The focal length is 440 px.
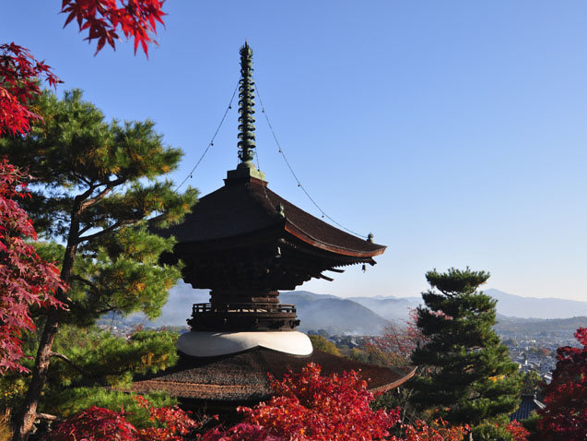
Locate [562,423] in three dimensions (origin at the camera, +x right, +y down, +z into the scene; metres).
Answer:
(5.92, 4.46, 9.94)

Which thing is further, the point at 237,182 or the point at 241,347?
the point at 237,182

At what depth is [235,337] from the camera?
8440 mm

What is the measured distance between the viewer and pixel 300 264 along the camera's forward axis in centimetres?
918

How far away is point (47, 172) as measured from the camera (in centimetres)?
590

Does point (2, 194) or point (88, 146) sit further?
point (88, 146)

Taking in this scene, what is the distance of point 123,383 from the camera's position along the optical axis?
619 cm

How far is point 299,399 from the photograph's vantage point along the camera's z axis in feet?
22.1

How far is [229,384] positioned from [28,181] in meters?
4.38

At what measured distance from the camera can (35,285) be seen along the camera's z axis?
4.08 m

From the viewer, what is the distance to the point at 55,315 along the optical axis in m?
5.65

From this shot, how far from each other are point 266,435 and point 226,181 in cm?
724

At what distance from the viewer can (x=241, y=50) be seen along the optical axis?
1098cm

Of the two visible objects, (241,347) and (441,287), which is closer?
(241,347)

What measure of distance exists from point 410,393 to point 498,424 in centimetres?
488

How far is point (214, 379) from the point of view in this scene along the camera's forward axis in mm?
7495

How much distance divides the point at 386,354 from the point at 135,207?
1816 inches

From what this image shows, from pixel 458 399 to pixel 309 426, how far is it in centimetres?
1562

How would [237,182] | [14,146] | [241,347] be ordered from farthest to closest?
[237,182], [241,347], [14,146]

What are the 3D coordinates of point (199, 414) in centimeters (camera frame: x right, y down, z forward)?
(-146, 301, 682)

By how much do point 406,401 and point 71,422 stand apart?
14846 mm

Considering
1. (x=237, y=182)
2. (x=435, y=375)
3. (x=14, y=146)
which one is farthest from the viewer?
(x=435, y=375)

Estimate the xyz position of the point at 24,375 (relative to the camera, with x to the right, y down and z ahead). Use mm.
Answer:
(-3953, 2268, 6387)
